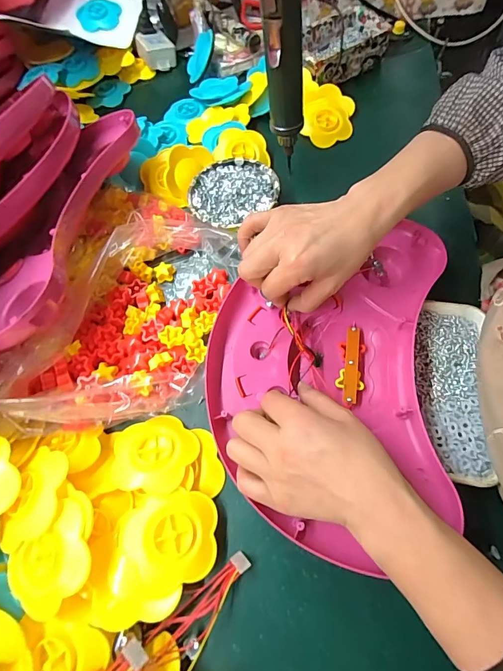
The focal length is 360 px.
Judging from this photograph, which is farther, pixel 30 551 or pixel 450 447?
pixel 450 447

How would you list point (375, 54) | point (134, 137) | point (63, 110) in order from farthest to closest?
point (375, 54)
point (63, 110)
point (134, 137)

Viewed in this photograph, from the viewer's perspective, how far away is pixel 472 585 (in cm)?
22.4

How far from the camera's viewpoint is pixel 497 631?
21.6 centimetres

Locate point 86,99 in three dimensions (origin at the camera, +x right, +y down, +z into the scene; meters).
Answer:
(-0.286, -0.409, 0.616)

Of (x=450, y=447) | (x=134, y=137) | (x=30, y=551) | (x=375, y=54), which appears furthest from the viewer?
(x=375, y=54)

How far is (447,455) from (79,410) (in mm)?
334

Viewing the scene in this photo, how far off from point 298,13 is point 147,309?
33.7cm

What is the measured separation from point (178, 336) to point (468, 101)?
0.353 meters

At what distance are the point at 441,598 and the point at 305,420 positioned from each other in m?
0.136

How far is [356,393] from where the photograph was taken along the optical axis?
1.144 feet

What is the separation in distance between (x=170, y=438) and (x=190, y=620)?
0.476 feet

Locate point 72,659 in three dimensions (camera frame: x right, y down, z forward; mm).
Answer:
(-142, 255, 296)

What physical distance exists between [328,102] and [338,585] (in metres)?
0.612

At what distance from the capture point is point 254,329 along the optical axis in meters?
0.381

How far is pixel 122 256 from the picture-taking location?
1.432 feet

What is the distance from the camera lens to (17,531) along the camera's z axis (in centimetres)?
29.4

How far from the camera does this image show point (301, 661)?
0.298 m

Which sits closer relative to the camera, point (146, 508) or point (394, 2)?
point (146, 508)

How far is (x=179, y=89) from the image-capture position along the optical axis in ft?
2.237

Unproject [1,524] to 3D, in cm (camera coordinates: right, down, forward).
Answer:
(-20.6, 15.5, 30.5)

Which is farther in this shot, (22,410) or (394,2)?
(394,2)

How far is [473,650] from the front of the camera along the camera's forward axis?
0.221 m
